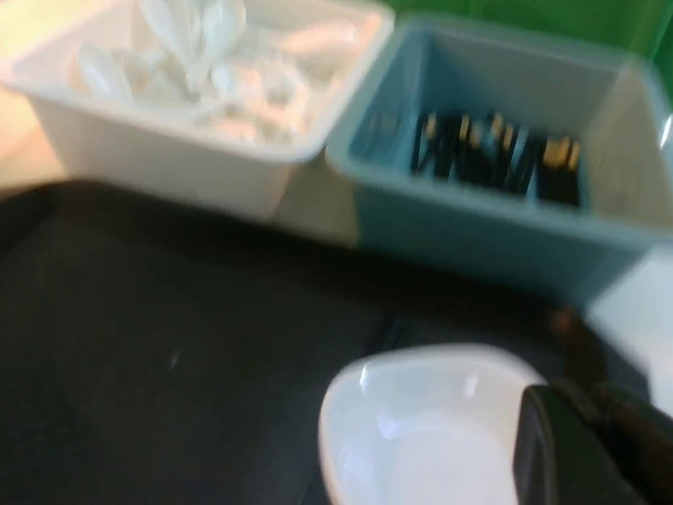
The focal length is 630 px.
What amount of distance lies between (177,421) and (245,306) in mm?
92

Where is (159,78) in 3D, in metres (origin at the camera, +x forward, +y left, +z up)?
(0.521, 0.143, 0.141)

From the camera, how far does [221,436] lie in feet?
1.098

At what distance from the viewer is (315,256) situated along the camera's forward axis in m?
0.447

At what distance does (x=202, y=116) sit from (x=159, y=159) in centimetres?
5.4

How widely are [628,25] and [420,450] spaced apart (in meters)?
0.395

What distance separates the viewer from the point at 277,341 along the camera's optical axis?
0.388m

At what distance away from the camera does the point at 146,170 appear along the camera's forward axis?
18.01 inches

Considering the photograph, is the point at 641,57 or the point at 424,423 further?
the point at 641,57

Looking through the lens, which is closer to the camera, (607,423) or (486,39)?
(607,423)

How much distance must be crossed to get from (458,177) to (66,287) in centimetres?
31.8

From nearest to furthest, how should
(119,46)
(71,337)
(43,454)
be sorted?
(43,454)
(71,337)
(119,46)

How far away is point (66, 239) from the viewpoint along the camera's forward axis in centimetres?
44.3

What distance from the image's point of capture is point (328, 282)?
1.416 feet

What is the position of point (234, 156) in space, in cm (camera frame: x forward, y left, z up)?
(41.2, 6.6, 6.2)

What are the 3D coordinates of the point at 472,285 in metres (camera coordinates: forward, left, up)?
(0.435, -0.093, -0.023)

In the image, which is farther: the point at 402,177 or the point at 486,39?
the point at 486,39

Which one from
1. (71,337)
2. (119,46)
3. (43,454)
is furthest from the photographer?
(119,46)

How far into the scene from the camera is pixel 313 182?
521 millimetres

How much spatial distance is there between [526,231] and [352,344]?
0.412 feet

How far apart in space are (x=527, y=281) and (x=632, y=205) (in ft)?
0.316

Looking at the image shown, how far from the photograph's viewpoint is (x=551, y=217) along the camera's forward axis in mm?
365

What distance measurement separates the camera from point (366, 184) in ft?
1.248
